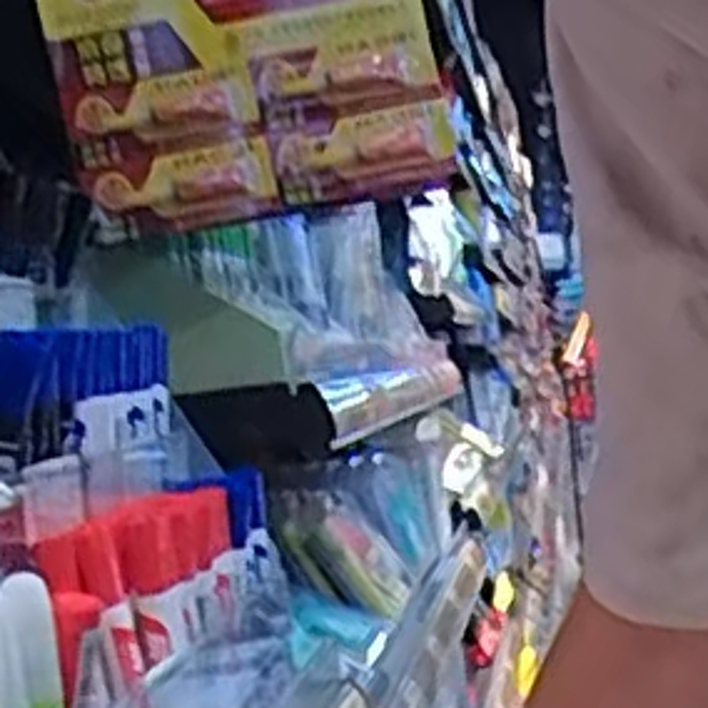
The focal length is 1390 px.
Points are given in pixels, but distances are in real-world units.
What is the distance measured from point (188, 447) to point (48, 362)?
21.5 centimetres

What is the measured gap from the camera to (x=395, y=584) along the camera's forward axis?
1.385 meters

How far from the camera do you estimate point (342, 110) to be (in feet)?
2.919

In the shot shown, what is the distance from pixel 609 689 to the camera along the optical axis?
39.2cm

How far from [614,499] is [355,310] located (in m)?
0.889

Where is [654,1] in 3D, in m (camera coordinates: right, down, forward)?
(0.063, -0.074, 0.293)

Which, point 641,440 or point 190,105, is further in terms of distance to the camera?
point 190,105

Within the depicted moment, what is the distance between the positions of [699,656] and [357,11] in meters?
0.592

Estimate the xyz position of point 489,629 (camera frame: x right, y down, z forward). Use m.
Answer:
(0.234, 0.475, 2.360)

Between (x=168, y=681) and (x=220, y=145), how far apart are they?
40.5 cm

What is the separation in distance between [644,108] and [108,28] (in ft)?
2.061

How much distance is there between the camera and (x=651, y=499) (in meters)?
0.358

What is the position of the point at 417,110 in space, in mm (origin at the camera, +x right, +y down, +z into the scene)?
(41, -153, 890)

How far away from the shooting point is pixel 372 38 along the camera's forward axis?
0.893m

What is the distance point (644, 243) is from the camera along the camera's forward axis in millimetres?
326

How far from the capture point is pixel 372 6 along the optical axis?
2.932 ft

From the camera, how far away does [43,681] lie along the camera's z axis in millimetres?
472

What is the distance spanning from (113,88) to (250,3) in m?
0.101

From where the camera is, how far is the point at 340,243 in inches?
49.35

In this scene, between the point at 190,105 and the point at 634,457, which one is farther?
the point at 190,105
